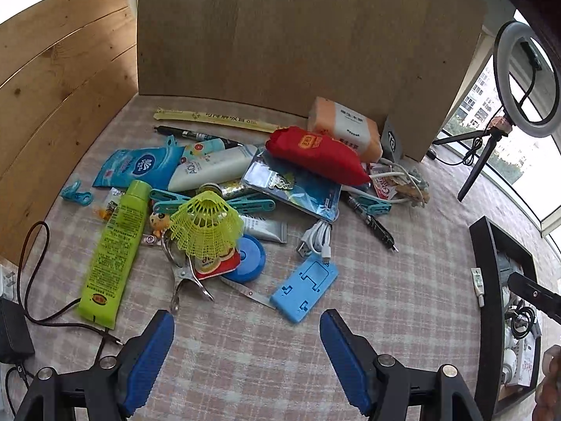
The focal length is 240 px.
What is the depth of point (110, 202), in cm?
22.6
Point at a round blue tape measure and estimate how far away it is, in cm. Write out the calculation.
Position in the image: (249, 258)
Opposite edges: (238, 283), (258, 240)
Span in pixels = sqrt((258 - 238)**2 + (283 - 240)**2) = 47 px
Physical span ~ 4.4 cm
Distance = focal length * physical span / span in pixels = 240 * 4.4 / 47 = 22.5 cm
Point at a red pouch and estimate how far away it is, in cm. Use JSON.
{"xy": [316, 155], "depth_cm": 21.0}
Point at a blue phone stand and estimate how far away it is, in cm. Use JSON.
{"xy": [305, 292], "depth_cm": 21.5}
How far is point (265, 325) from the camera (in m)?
0.205
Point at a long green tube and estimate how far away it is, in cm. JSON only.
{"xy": [116, 253], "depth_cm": 20.1}
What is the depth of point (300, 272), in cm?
22.3
